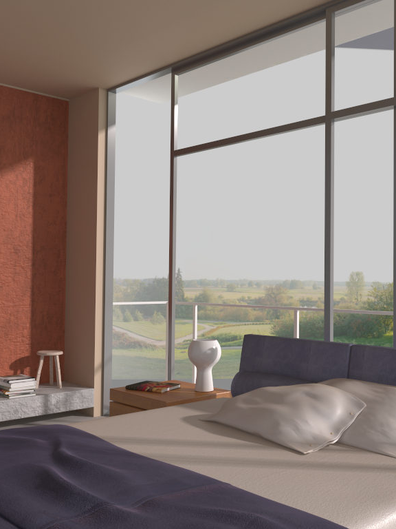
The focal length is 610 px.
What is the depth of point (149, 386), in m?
4.15
